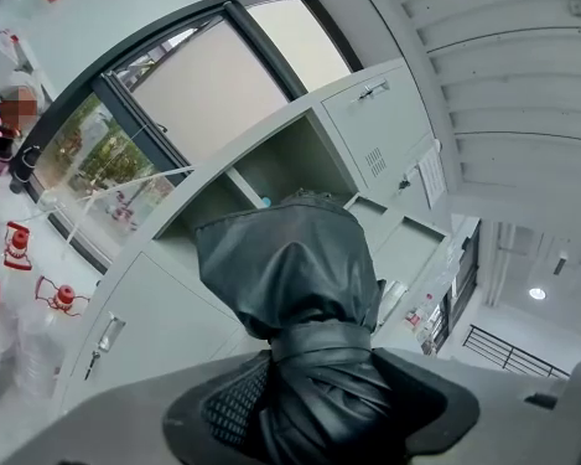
> camera-to-surface at column 212, row 200 minus camera-to-surface at column 326, row 375 in mm? Just the number.
657
> Is it more than 50 mm from the camera to the umbrella located at column 294, row 279?
Yes
> What's the distance from my viewpoint to the surface at column 260, row 169 in mm? Just the number.
779
> Distance from the surface at column 326, row 375 to the umbrella located at column 294, row 279 in mm? Just the number.
51
> Which is farther from the spot the photo was taken from, the surface at column 351, row 327 or the surface at column 159, row 316?
surface at column 159, row 316
> Which is the more distant of the surface at column 207, row 181 and the surface at column 418, row 191?
surface at column 418, row 191
